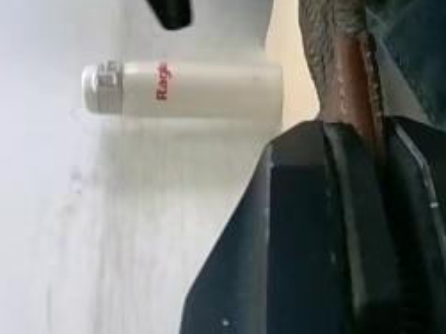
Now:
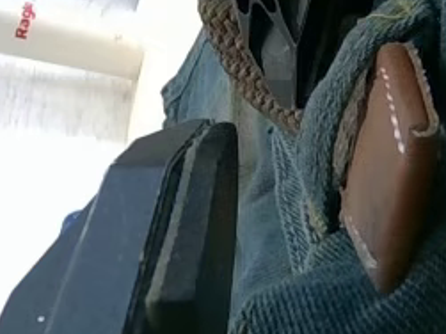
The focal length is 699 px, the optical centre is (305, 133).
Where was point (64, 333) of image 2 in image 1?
on the gripper
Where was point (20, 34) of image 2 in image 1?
[160, 96]
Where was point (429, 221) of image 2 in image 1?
moved
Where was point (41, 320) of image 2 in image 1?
on the gripper
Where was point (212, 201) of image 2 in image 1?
on the gripper
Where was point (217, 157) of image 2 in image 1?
on the gripper
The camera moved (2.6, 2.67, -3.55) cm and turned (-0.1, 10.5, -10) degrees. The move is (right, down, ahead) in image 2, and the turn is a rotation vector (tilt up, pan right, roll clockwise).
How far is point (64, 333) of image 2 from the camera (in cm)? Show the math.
Match in image 1: it moves with the camera, so can't triangulate
Depth ≈ 5.7 cm
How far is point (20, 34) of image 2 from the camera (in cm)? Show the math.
Match in image 1: (160, 96)
Lens distortion: small
With the camera's turn undone = (160, 96) rotated by (0.1, -10.5, 10) degrees = (30, 55)
Parallax in y = 55 - 34 = 21 px
Pixels from centre = 55 - 133 = -78 px
Depth = (focal length · move down - pixels from centre · move ahead) / parallax = (699 · 2.67 - (-78) · (-3.55)) / 21 = (1866.33 - 276.9) / 21 = 1589.43 / 21 = 75.7 cm
